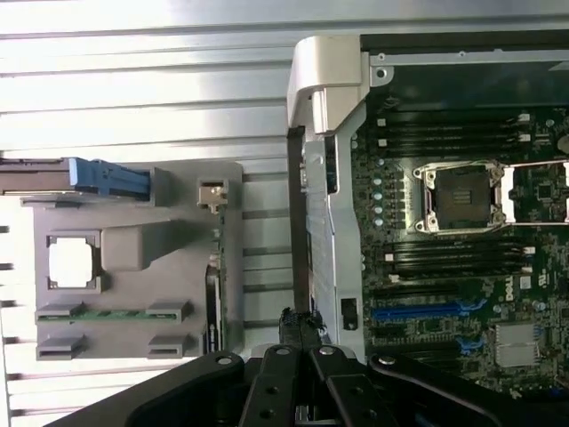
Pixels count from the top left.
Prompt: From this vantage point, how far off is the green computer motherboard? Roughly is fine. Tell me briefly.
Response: 0.36 m.

